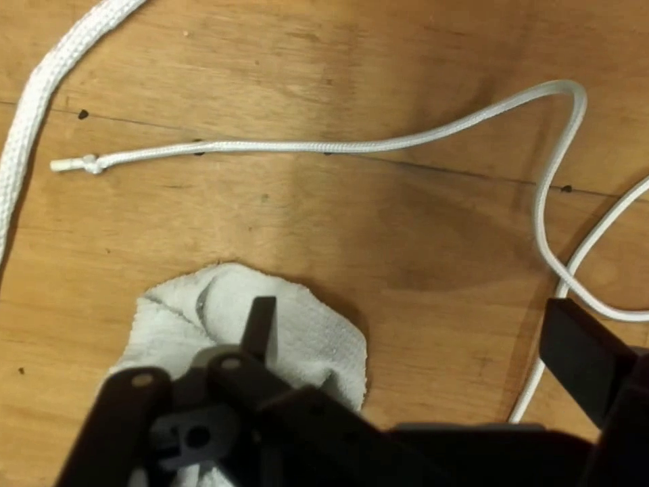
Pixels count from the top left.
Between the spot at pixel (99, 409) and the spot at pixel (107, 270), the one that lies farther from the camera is the spot at pixel (107, 270).
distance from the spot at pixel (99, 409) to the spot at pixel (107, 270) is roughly 23 cm
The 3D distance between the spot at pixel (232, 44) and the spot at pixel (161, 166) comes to 8 cm.
